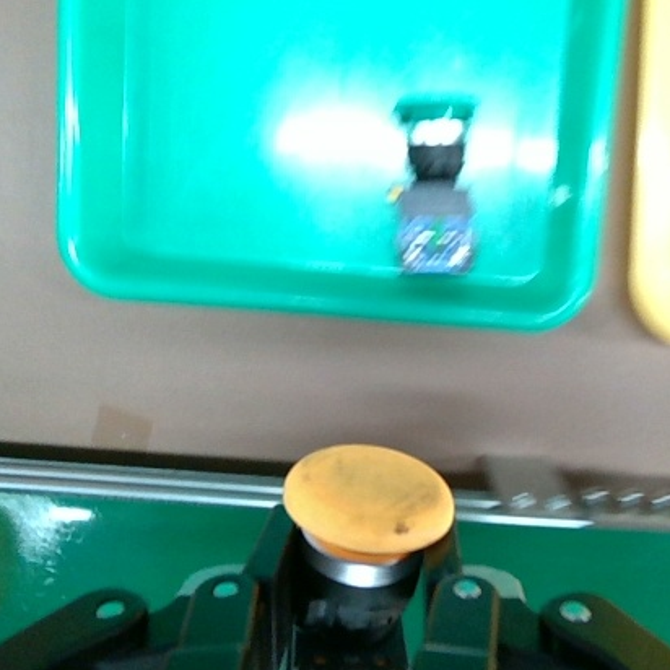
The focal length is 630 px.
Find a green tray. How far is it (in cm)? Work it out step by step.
Position in the image: (243, 56)
Edges: (59, 122), (612, 125)
Span in the image = sqrt((612 - 59)^2 + (125 - 122)^2) = 553 px
True span: about 25.2 cm
Distance from the camera = focal length * true span / span in the image = 630 * 25.2 / 553 = 28.7 cm
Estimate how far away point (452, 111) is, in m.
0.28
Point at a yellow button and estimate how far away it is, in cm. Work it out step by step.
Position in the image: (376, 503)
Edges: (285, 504), (452, 504)
Span in the image = 452 - 285 = 167 px
True span: about 3.7 cm
Distance from the camera = focal length * true span / span in the image = 630 * 3.7 / 167 = 14.0 cm
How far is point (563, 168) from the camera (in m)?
0.30
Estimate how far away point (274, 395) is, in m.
0.33
